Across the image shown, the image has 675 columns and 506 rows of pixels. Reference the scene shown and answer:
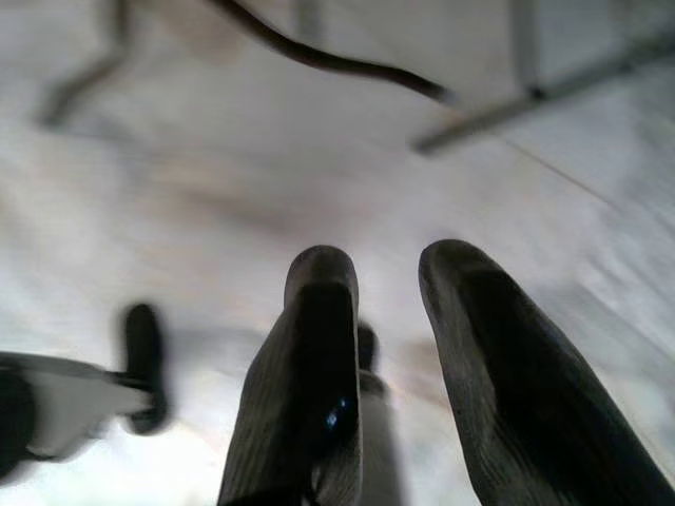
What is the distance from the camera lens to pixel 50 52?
32.18 inches

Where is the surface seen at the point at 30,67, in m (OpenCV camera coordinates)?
(-0.593, -0.350, 0.817)

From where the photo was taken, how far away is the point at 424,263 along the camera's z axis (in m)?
0.10

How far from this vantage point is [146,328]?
25.10 inches

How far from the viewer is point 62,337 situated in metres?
0.65

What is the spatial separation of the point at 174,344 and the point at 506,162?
56.5 cm

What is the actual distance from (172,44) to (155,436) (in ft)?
2.23

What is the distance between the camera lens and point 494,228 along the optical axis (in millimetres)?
622

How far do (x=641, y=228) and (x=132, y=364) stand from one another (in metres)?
0.78

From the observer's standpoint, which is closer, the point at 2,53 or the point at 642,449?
the point at 642,449

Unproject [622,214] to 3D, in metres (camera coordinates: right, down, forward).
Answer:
(0.415, -0.051, 0.617)

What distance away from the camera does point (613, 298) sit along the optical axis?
0.61 m

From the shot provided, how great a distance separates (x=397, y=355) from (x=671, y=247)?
1.393ft

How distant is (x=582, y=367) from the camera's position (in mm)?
68

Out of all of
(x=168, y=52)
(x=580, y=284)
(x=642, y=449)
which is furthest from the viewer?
(x=168, y=52)

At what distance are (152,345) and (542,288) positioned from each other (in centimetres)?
58.2

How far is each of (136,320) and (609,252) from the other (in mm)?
707

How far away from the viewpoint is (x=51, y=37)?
821 mm

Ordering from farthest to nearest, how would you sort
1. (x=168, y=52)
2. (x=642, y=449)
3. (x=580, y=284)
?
(x=168, y=52) > (x=580, y=284) > (x=642, y=449)

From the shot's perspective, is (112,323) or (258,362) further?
(112,323)

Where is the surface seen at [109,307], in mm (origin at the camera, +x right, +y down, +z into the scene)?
(-352, 89, 651)

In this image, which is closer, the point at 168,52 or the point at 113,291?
the point at 113,291

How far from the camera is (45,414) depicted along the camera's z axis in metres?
0.36
